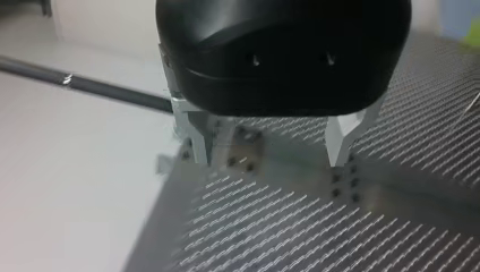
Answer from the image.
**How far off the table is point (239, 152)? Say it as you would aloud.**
zero centimetres

